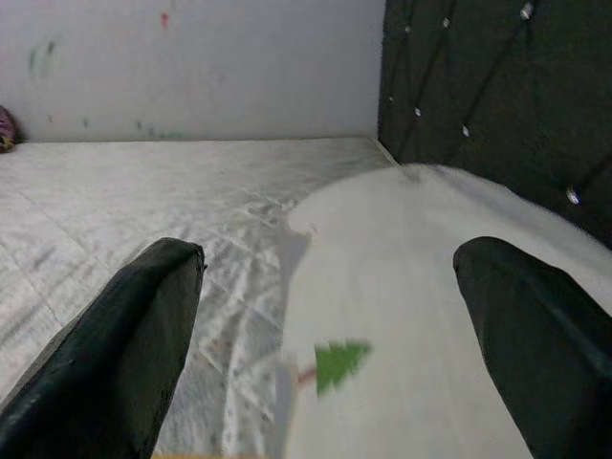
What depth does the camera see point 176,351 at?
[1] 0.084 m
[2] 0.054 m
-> 1
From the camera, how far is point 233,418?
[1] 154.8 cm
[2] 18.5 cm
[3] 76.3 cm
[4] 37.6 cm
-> 4
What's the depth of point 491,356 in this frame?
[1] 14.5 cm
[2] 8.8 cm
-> 2
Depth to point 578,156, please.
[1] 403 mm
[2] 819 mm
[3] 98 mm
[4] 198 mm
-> 1
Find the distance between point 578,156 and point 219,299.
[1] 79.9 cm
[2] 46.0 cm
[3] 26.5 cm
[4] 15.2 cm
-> 2
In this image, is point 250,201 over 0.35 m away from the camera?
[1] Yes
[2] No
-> 1
